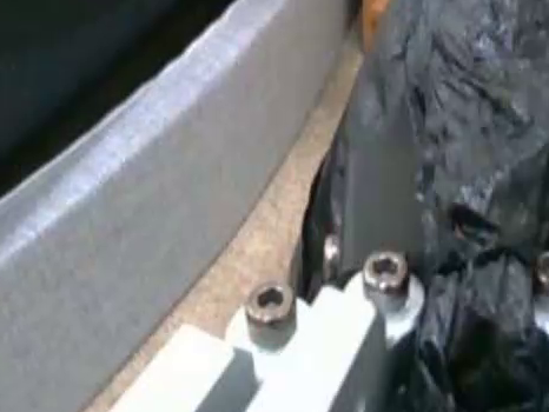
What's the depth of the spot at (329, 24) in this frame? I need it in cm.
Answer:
80.9 cm
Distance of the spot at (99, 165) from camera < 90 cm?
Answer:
Yes
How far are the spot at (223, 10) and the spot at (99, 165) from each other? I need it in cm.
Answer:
20.1 cm
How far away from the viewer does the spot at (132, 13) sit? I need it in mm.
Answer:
537 mm
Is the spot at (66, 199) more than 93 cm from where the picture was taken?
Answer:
No
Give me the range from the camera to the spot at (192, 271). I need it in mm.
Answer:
659 mm
